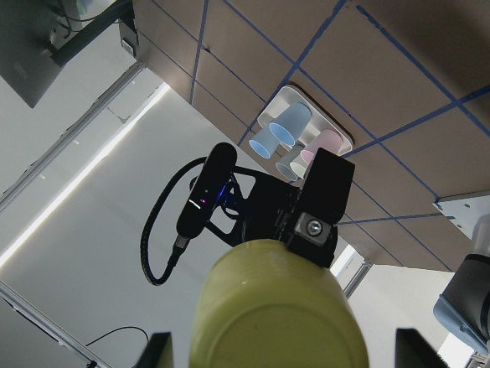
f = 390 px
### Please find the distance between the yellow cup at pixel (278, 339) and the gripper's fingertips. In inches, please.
1.1 in

